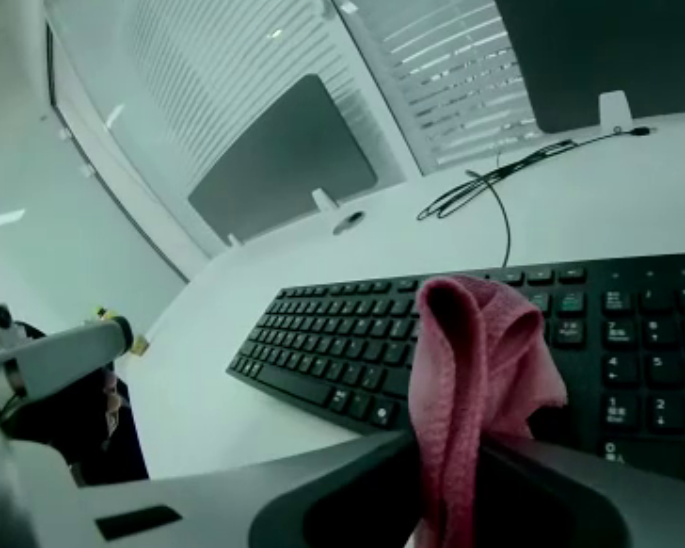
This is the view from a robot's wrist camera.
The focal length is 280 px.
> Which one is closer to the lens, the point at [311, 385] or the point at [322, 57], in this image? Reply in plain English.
Of the two, the point at [311, 385] and the point at [322, 57], the one nearest the camera is the point at [311, 385].
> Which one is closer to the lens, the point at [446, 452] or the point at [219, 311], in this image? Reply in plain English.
Of the two, the point at [446, 452] and the point at [219, 311], the one nearest the camera is the point at [446, 452].
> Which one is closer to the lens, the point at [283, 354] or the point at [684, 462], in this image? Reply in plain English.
Of the two, the point at [283, 354] and the point at [684, 462], the one nearest the camera is the point at [684, 462].
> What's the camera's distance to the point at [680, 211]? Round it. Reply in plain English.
The distance from the camera to the point at [680, 211] is 4 in.
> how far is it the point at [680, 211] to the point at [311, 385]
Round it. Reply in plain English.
Measured point to point, the point at [680, 211] and the point at [311, 385] are 12 in apart.
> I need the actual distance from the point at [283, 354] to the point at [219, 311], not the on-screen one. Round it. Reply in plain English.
The point at [283, 354] and the point at [219, 311] are 16 in apart.
